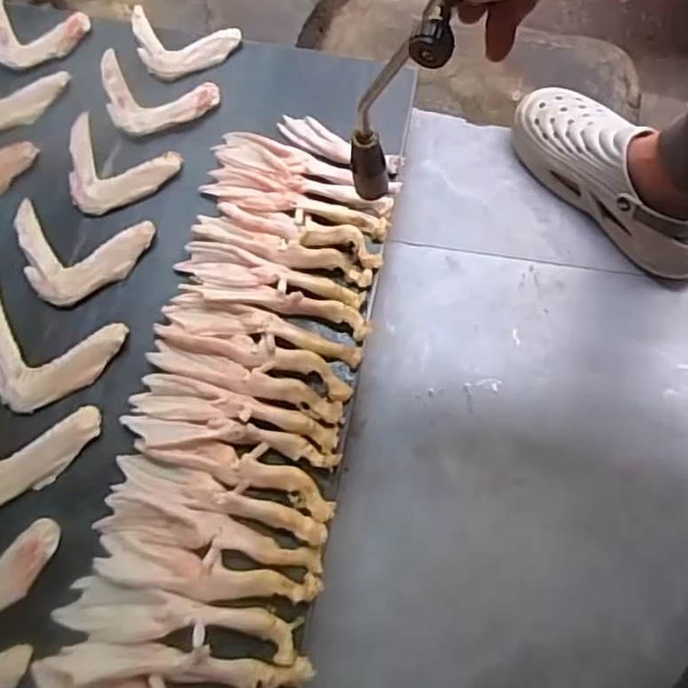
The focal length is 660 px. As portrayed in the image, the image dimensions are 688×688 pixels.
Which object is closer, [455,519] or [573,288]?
[455,519]

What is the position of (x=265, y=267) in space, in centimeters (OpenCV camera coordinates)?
(-7.0, -7.2, 61.9)

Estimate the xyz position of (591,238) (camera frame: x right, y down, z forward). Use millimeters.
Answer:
(278, -118, 700)

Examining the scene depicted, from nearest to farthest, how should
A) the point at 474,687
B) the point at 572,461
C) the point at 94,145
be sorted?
the point at 474,687 < the point at 572,461 < the point at 94,145

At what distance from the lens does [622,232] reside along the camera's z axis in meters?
0.69

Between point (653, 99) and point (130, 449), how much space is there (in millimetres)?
948

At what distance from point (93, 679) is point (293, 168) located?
1.458 feet

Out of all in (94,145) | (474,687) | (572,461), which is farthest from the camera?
(94,145)

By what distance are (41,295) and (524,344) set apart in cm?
45.9

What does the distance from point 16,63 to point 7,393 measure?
375 millimetres

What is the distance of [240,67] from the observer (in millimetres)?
713

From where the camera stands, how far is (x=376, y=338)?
2.226 ft

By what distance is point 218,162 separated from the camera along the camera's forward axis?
0.68m

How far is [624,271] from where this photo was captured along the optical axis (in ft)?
2.25

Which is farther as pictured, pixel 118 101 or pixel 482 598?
pixel 118 101

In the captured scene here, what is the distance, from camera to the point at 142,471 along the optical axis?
0.57 m

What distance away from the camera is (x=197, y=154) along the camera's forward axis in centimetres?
68.5

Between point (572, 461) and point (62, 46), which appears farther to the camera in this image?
point (62, 46)

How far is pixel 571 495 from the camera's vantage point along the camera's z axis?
2.014ft

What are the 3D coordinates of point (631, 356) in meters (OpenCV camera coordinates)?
(0.301, 0.014, 0.658)

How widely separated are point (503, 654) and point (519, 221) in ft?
1.40

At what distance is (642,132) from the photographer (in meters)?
0.63

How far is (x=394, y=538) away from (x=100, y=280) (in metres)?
0.35
